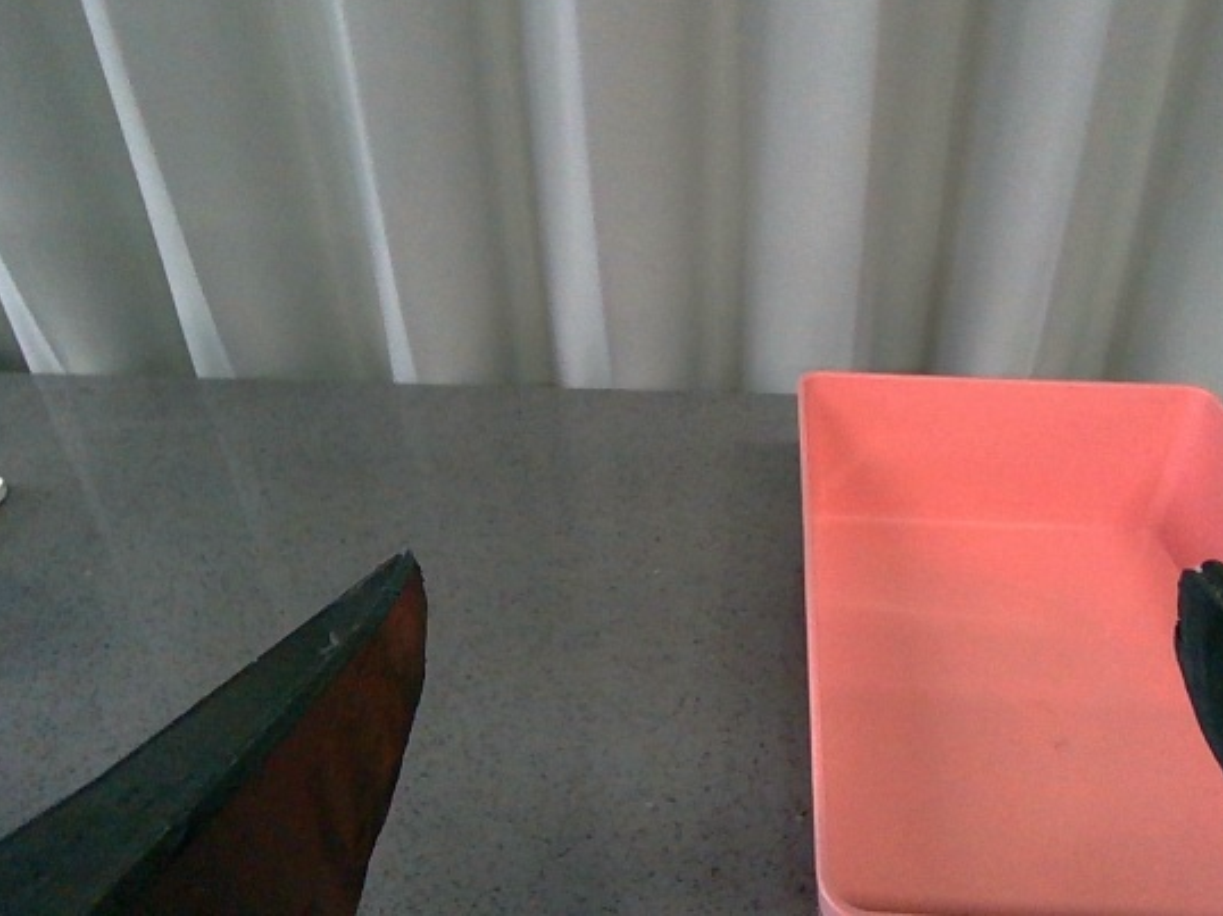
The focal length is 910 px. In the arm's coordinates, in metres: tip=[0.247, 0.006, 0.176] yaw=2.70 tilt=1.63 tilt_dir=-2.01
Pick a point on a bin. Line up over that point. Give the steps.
Bin: at (1008, 646)
Going straight down, the gripper lands: below the image
Offset right in the image ≈ 0.145 m
Offset up in the image ≈ 0.297 m
Image right, in the arm's axes = (cos(yaw), sin(yaw)) = (cos(2.70), sin(2.70)) = (-0.904, 0.427)
Image up, in the arm's axes = (-sin(yaw), cos(yaw)) = (-0.427, -0.904)
Move = offset right * image right + offset up * image up = 0.145 * (-0.904, 0.427) + 0.297 * (-0.427, -0.904) = (-0.258, -0.207) m
Target = tip + move = (0.247, 0.006) + (-0.258, -0.207) = (-0.011, -0.201) m
Length of the move = sqrt((-0.258)^2 + (-0.207)^2) = 0.331 m
Lined up to begin with (within 0.02 m)? 0.331 >= 0.02, so no
